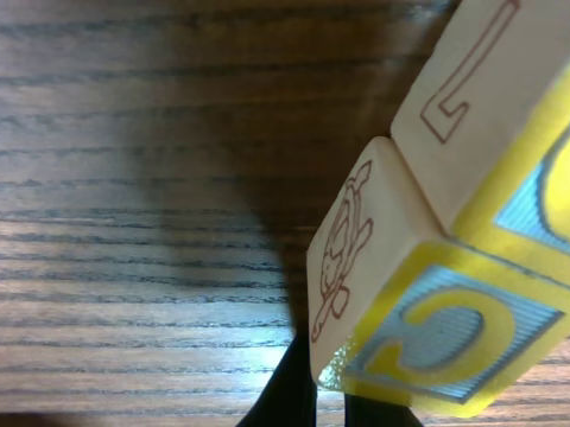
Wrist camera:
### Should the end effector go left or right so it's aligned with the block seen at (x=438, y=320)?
Going by the photo, right.

